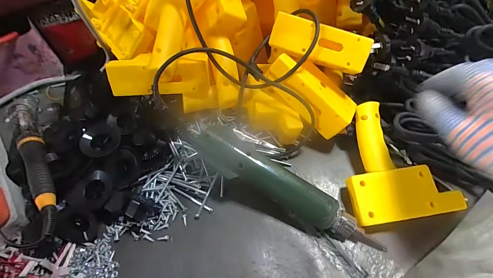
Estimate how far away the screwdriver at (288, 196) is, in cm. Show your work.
Edge pixels: (206, 129), (384, 251)
Physical size parallel to the image plane ≈ 26.2 cm
Size in pixels = √((384 − 206)² + (251 − 129)²) = 216 px
Focal length ≈ 270 px
Depth = focal length × physical size / size in pixels = 270 × 26.2 / 216 = 32.8 cm
